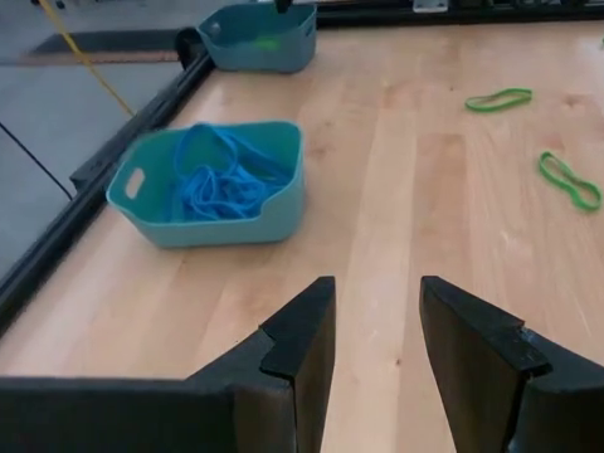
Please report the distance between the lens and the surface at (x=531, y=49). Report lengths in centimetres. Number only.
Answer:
50.6
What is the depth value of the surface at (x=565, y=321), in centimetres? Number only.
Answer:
25.4
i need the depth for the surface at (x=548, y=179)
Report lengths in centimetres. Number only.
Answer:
34.5
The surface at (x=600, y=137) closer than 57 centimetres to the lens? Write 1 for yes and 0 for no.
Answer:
1
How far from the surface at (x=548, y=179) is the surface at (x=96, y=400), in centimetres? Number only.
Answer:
39.4
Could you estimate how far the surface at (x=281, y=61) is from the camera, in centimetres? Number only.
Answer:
54.5
